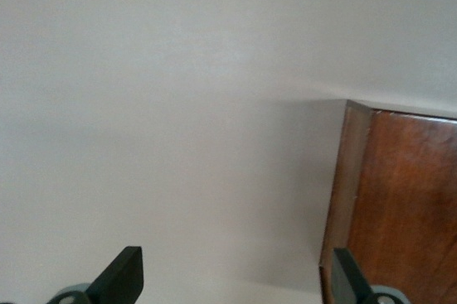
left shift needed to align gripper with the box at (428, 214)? No
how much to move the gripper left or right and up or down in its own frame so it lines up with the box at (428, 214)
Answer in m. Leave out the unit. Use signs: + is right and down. [0.224, 0.048]
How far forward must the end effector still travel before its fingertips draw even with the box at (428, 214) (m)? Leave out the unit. 0.232
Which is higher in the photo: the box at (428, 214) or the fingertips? The box at (428, 214)
